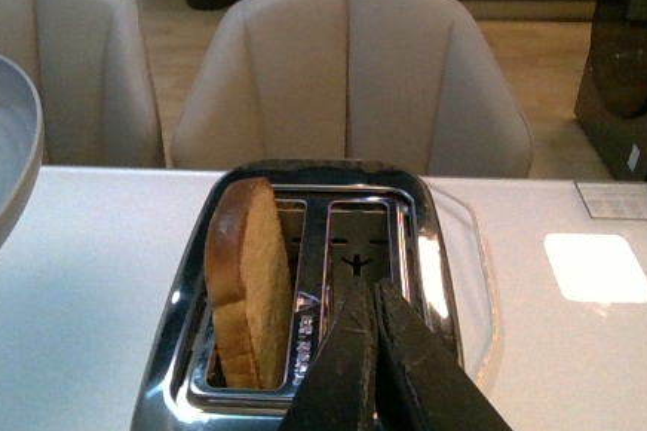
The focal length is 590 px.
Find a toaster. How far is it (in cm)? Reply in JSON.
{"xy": [359, 219], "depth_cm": 38.6}
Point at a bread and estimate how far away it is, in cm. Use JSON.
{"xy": [244, 254], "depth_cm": 29.3}
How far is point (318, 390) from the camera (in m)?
0.072
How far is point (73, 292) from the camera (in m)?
0.581
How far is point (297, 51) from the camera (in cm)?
86.8
